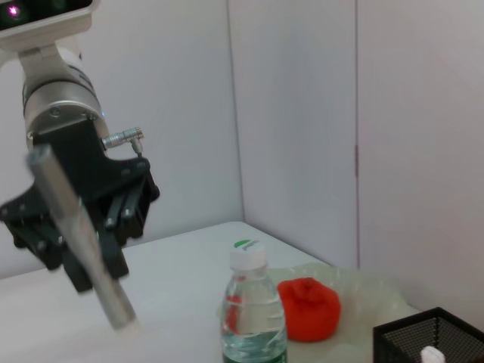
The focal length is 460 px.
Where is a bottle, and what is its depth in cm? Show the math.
Pixel: (254, 338)
Edge pixels: (223, 301), (280, 301)
Apparent size = 280 - 223 = 57 px
Real size: about 4.9 cm
Depth = focal length * real size / apparent size = 460 * 4.9 / 57 = 39.5 cm
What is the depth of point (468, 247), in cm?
52.4
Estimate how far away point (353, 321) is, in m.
0.555
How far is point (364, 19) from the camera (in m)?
0.594
